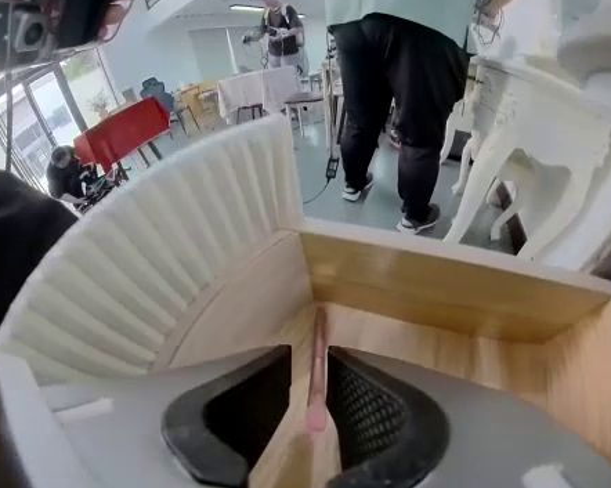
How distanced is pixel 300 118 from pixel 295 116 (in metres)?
0.204

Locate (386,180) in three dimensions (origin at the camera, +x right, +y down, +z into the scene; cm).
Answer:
(54.3, -43.3, 132.4)

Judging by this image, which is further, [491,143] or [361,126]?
[361,126]

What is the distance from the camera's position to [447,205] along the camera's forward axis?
1.090 meters

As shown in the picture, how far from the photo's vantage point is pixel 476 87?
0.521m

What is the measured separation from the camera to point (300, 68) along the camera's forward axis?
2060 mm

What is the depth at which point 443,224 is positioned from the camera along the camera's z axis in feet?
3.275

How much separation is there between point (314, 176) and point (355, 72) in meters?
0.877

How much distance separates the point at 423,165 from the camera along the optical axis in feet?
2.201

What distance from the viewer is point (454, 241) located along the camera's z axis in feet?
2.443

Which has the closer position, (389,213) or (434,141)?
(434,141)

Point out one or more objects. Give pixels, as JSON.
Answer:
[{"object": "wooden drawer", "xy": [452, 297]}, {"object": "slim pink stick", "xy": [314, 380]}]

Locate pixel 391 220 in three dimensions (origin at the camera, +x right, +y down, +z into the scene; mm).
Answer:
(468, -130, 1077)

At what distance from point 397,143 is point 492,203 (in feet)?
2.929

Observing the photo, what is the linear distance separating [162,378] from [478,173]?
0.792 meters

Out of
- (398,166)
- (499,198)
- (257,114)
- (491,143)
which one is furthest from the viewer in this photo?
(257,114)

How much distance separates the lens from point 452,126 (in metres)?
1.116

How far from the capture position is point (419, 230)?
96.7 cm
